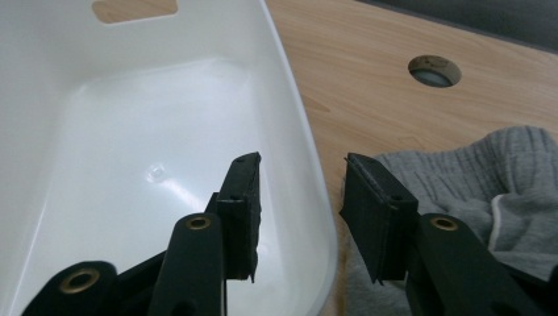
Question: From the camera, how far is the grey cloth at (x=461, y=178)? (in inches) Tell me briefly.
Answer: The distance between the lens and the grey cloth at (x=461, y=178) is 7.0 in.

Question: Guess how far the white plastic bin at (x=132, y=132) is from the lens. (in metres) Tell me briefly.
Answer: From the viewpoint of this photo, the white plastic bin at (x=132, y=132) is 0.254 m away.

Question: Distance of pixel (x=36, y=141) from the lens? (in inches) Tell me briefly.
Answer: From the lens, pixel (x=36, y=141) is about 9.1 in away.

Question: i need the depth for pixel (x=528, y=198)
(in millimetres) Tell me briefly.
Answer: Looking through the camera, pixel (x=528, y=198) is about 141 mm away.

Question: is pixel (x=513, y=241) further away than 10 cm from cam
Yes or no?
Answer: yes

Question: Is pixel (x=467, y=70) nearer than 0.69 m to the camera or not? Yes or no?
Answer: yes

